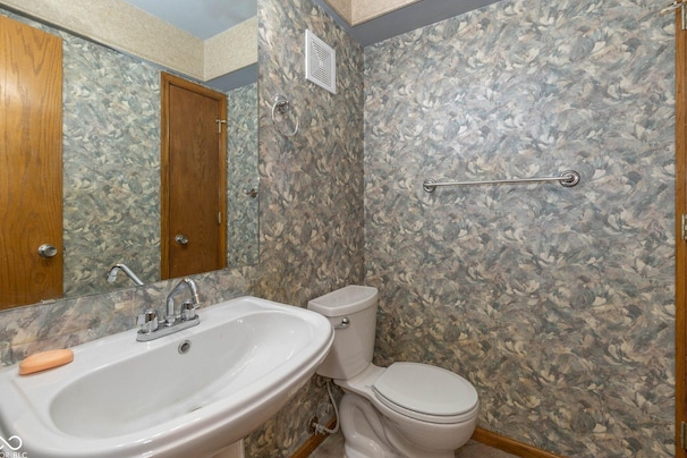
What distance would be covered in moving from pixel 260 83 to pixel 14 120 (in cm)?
77

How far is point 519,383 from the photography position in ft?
4.90

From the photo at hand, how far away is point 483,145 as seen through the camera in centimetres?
155

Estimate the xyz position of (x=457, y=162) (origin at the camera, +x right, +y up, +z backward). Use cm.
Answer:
(62, 36, -162)

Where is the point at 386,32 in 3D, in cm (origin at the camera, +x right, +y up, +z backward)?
(25, 116, -174)

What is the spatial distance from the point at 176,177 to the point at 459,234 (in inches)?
53.6

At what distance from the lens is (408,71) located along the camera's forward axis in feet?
5.72

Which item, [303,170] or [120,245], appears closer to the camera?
[120,245]

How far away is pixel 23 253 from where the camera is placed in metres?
0.69

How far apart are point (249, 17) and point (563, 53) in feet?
4.58

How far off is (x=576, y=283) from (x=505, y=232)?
36 centimetres

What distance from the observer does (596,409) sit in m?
1.35

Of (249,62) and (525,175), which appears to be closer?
(249,62)

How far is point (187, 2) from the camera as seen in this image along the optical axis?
0.97 meters

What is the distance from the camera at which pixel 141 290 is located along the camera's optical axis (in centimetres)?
88

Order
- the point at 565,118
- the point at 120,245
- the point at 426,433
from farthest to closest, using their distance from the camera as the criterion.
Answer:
1. the point at 565,118
2. the point at 426,433
3. the point at 120,245

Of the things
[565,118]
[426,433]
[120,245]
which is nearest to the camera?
[120,245]

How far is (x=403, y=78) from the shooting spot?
5.79ft

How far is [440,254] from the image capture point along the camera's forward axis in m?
1.67

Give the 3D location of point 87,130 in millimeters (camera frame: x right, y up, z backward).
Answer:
(-684, 263, -775)

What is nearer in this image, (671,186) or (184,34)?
(184,34)

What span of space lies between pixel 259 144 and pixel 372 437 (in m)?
1.45

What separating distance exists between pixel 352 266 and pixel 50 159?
1.40 meters
